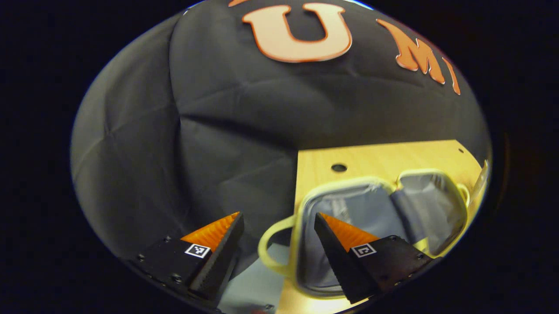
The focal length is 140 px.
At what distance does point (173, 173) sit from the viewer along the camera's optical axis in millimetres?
359

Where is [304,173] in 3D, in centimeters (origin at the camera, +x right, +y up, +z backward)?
(8.5, -6.6, -47.9)

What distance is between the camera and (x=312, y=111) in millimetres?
453

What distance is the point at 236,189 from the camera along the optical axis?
1.821ft

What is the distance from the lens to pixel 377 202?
25.0 cm

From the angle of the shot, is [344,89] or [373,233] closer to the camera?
[373,233]

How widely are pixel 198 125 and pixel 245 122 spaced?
172 millimetres

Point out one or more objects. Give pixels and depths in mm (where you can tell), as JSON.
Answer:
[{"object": "light wooden table", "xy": [371, 159], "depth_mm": 472}, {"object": "square black-and-white marker tag", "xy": [197, 250], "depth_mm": 57}, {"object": "small pale-yellow hard-shell suitcase", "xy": [384, 218], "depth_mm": 205}, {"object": "pale-yellow loop handle", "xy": [272, 248]}]

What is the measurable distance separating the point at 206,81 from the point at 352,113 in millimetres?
524

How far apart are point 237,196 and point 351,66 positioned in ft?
2.314

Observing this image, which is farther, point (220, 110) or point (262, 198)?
point (262, 198)

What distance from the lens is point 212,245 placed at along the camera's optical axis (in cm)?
7.3

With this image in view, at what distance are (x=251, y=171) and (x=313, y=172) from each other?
0.829ft

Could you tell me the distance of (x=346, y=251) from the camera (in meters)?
0.067

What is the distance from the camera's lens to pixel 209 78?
355mm

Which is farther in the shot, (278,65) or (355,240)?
(278,65)

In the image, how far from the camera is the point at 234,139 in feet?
1.638

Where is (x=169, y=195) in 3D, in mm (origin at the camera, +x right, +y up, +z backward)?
(-342, -134, -324)
